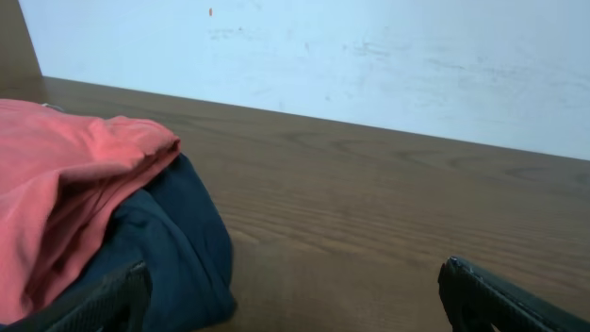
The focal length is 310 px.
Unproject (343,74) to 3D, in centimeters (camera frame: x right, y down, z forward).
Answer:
(9.0, -17.1, 56.9)

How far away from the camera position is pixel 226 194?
38.1 cm

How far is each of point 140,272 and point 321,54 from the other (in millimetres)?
529

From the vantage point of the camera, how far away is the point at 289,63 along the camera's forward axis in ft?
1.86

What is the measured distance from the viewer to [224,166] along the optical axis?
17.04 inches

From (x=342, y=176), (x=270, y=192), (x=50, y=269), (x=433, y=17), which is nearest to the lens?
(x=50, y=269)

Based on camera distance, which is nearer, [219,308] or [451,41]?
[219,308]

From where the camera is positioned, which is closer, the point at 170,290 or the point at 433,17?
the point at 170,290

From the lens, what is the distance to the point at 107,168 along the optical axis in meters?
0.24

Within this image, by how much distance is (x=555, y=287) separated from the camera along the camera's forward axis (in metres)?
0.32

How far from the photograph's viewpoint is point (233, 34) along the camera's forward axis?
548 mm

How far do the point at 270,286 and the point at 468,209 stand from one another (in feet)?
0.99

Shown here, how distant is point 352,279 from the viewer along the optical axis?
297 mm

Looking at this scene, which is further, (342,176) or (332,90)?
(332,90)

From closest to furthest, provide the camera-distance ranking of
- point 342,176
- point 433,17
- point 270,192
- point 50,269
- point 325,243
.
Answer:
1. point 50,269
2. point 325,243
3. point 270,192
4. point 342,176
5. point 433,17

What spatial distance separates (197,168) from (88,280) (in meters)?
0.22

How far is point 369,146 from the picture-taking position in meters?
0.54

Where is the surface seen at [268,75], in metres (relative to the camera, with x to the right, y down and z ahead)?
(-0.051, -0.171, 0.582)

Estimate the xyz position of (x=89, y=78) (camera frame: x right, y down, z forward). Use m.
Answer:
(-0.415, -0.176, 0.613)

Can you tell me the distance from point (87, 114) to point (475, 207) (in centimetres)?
62.4

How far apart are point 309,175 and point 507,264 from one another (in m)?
0.26

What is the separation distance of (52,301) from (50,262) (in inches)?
0.93

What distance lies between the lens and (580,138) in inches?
23.53
